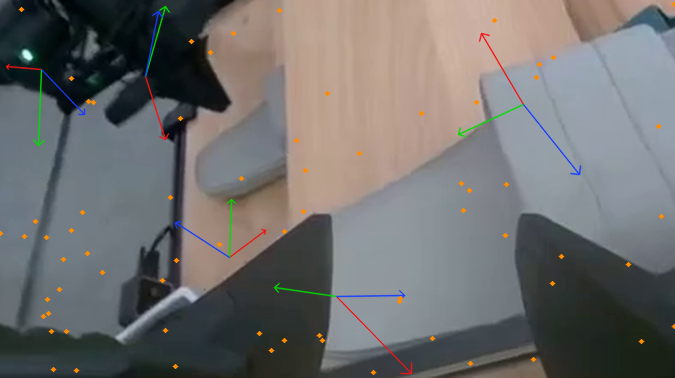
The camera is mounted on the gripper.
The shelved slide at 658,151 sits 7.3 inches from the camera.
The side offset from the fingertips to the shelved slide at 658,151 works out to 3.3 inches to the right.
